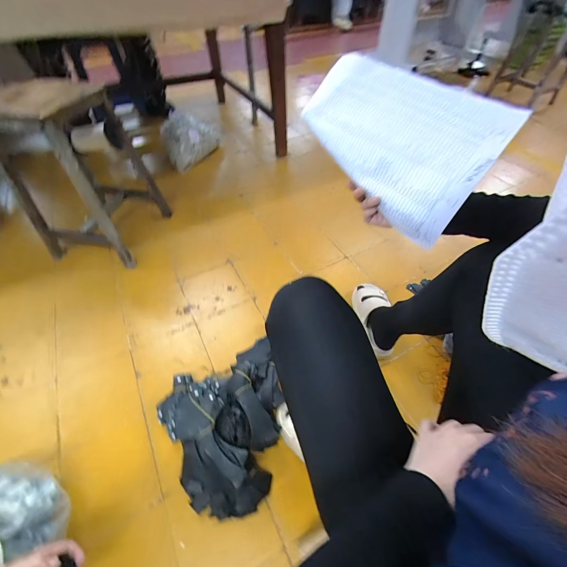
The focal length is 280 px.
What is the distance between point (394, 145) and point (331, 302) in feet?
0.802

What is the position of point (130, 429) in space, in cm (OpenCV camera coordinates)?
(-38.0, 36.4, 70.6)

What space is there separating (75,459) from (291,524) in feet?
1.676

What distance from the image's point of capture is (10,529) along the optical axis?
1.656ft

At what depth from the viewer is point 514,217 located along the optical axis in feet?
1.287

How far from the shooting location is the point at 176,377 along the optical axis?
752mm

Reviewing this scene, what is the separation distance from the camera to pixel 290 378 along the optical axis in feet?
1.437

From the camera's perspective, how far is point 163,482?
0.634m

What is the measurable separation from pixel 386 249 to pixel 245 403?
0.729 metres

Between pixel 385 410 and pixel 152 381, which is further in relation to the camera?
pixel 152 381

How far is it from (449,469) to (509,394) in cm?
19.5

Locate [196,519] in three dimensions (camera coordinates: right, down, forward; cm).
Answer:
(-18.1, 49.2, 59.2)

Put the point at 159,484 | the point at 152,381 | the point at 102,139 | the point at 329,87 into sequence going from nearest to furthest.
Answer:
1. the point at 329,87
2. the point at 159,484
3. the point at 152,381
4. the point at 102,139

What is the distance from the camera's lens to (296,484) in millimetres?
633

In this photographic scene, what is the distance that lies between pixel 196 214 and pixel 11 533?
1207 mm

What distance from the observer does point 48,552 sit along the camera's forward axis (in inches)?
17.61

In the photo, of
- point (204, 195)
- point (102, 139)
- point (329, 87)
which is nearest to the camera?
point (329, 87)

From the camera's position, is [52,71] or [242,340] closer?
[242,340]

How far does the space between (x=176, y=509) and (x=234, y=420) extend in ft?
0.685

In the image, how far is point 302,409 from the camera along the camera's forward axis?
0.424 meters

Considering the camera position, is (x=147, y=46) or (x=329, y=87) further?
(x=147, y=46)

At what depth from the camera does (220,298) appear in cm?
95.6

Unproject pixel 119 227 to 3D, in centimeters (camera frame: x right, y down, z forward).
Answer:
(-69.4, -23.8, 120.0)
